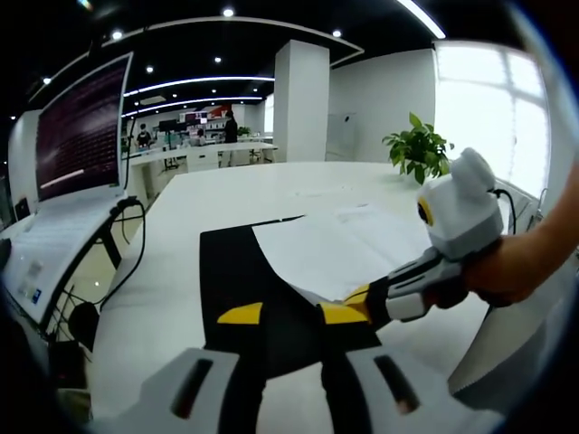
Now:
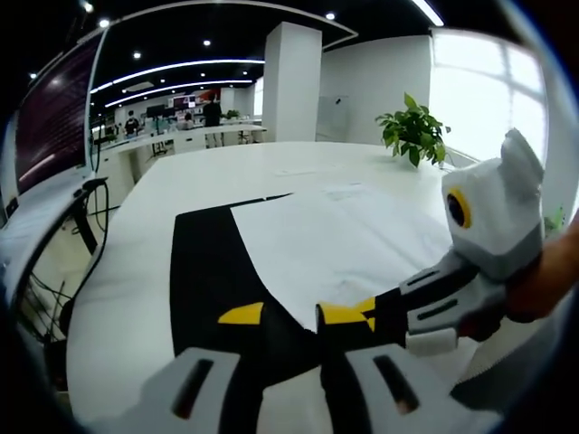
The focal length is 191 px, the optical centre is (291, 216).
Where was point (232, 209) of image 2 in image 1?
[254, 228]
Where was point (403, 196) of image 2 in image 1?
[408, 215]
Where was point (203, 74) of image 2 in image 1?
[214, 90]
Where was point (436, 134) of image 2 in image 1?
[440, 151]
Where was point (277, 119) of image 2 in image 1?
[288, 137]
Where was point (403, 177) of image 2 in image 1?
[409, 196]
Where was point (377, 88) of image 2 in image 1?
[384, 104]
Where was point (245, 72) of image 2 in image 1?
[255, 89]
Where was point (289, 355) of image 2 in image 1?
[306, 352]
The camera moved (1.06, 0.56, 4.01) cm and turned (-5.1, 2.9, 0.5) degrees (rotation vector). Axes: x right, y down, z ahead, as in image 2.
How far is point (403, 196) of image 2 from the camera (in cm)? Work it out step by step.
Same point in image 1: (408, 215)
Lens distortion: too large to triangulate
Depth ≈ 45.3 cm
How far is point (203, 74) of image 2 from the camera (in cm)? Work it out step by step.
Same point in image 1: (214, 90)
Lens distortion: too large to triangulate
Depth ≈ 444.5 cm
